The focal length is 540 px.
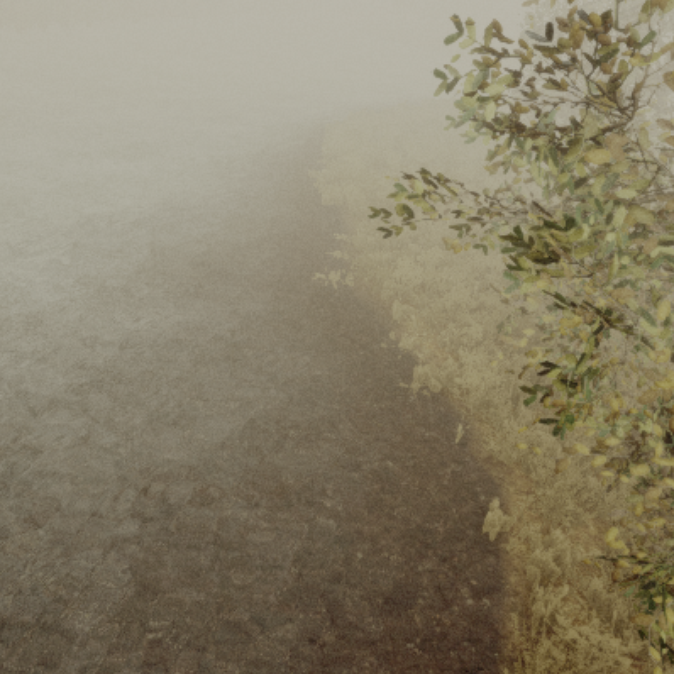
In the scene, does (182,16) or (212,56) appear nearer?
(212,56)

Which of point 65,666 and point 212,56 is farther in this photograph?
point 212,56

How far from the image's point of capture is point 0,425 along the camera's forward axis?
650 centimetres

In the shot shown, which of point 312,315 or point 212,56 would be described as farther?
point 212,56

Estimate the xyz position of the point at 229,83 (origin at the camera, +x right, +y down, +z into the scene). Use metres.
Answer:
(-4.95, -11.79, 24.16)

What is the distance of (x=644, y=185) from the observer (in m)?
3.23

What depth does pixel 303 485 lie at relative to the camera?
6201mm

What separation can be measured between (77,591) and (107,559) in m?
0.34

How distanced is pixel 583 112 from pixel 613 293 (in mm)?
1110

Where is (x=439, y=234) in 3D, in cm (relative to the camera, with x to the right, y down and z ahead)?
(215, -219, 1108)

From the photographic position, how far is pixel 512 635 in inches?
200

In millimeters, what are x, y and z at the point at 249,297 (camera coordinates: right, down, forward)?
(-1468, -726, 9232)

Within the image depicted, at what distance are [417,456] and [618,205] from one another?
4.15 meters

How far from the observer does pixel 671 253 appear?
325 centimetres

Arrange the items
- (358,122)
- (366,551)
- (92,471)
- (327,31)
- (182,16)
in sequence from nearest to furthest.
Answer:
1. (366,551)
2. (92,471)
3. (358,122)
4. (182,16)
5. (327,31)

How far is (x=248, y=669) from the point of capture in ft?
15.4

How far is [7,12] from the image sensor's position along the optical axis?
29151 millimetres

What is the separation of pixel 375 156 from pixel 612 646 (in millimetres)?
13025

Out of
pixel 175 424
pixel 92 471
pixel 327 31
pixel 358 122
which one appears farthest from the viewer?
pixel 327 31

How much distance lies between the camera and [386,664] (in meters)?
4.79
